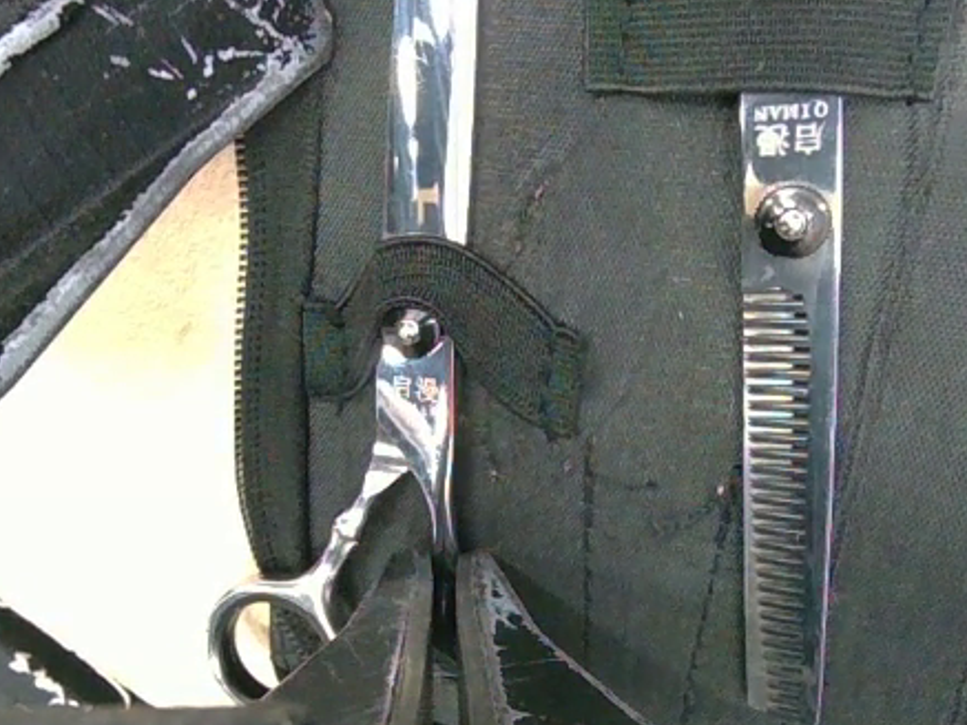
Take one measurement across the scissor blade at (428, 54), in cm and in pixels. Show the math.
Actual span ≈ 1.1 cm
Endpoints: (391, 53), (473, 56)
Span in the image = sqrt((473 - 391)^2 + (56 - 53)^2) = 82 px
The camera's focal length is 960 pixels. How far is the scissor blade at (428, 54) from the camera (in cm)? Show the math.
Depth = focal length * actual span / span in the image = 960 * 1.1 / 82 = 12.9 cm
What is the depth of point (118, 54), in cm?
10.6
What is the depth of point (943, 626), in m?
0.13
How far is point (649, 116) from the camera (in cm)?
12.0
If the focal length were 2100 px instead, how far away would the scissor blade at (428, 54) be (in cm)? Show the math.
Depth = focal length * actual span / span in the image = 2100 * 1.1 / 82 = 28.2 cm
